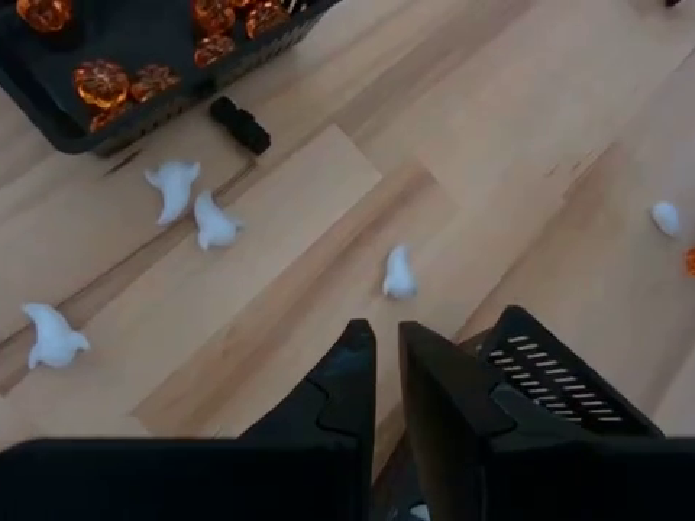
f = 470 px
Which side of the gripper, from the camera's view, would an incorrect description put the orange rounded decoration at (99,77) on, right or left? right
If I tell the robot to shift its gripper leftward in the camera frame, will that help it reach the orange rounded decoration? yes
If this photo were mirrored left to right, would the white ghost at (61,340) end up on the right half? yes
